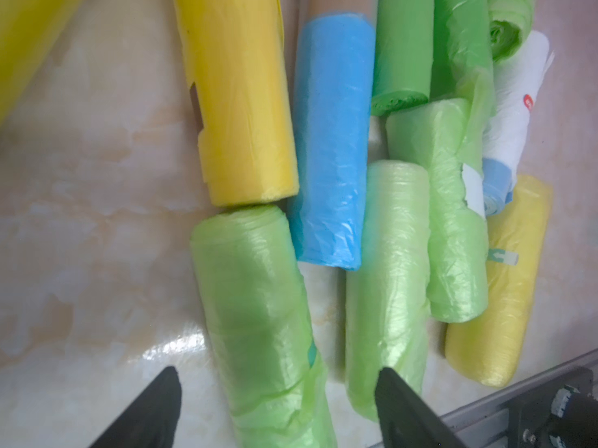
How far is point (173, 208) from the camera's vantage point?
0.450 ft

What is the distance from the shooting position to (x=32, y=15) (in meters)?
0.085

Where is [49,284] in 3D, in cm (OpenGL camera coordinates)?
(-11.1, -2.5, -11.2)

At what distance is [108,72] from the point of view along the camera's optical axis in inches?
4.77

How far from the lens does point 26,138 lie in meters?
0.107

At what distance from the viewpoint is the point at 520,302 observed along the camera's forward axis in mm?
224

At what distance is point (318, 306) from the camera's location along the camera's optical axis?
0.182 metres

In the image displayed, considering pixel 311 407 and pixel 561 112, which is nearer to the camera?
pixel 311 407

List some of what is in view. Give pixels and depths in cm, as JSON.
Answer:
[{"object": "yellow roll", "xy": [242, 93], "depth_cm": 11.3}, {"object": "pale green roll", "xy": [255, 288], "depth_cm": 11.6}]

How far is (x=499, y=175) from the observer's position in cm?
20.7

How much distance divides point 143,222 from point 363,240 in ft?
0.391

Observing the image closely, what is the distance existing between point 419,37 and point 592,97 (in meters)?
0.394

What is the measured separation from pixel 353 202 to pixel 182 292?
0.100m

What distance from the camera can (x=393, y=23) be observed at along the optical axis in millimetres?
165

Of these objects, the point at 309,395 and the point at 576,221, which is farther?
the point at 576,221

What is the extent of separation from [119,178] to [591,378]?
0.587 metres

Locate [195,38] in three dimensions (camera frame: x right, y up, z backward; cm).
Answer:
(-4.5, 7.5, -11.5)

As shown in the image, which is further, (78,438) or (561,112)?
(561,112)
